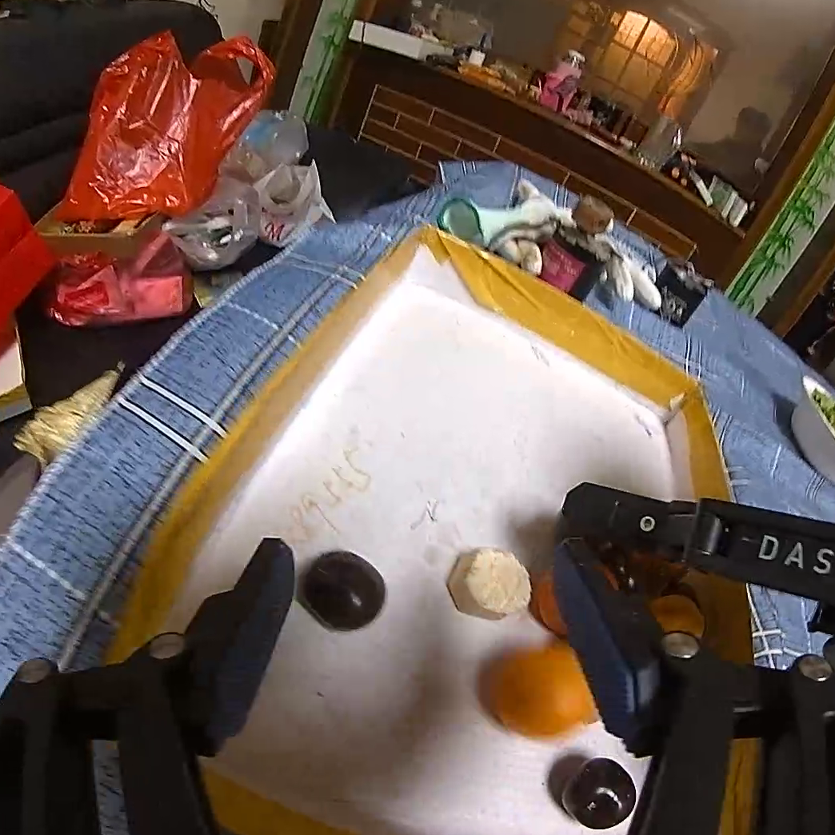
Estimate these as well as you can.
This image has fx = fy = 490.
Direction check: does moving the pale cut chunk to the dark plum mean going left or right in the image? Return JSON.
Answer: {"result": "left"}
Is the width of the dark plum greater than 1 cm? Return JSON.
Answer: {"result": true}
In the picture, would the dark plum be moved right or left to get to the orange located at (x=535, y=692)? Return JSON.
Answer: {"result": "right"}
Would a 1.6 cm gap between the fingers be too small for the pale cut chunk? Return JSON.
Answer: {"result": true}
